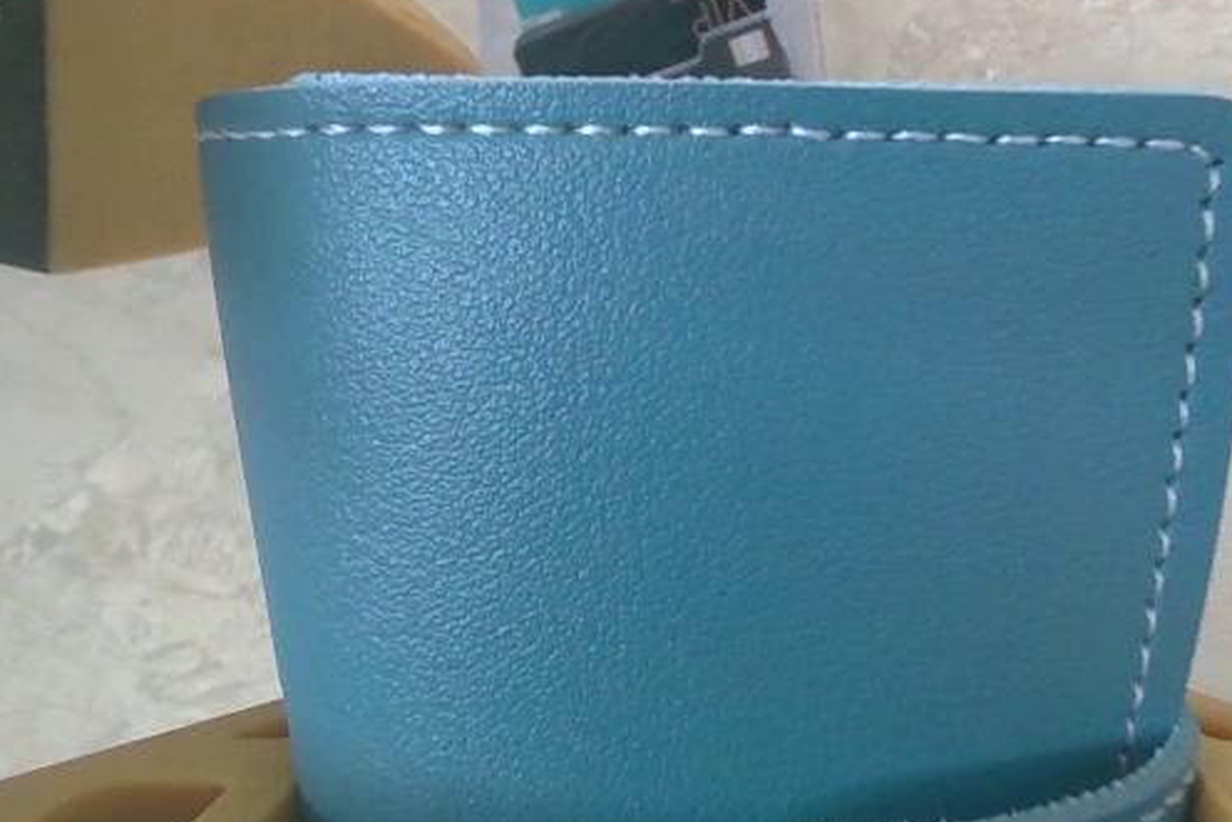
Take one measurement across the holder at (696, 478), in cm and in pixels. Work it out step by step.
True span: about 6.3 cm
Edge pixels: (254, 525), (1218, 525)
Span in the image = 1218 - 254 = 964 px
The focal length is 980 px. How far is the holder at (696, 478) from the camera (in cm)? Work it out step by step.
Depth = focal length * true span / span in the image = 980 * 6.3 / 964 = 6.4 cm
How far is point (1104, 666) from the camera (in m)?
0.06
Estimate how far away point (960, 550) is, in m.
0.06
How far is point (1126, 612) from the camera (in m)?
0.06
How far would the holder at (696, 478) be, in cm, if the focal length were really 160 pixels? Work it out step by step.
Depth = focal length * true span / span in the image = 160 * 6.3 / 964 = 1.0 cm
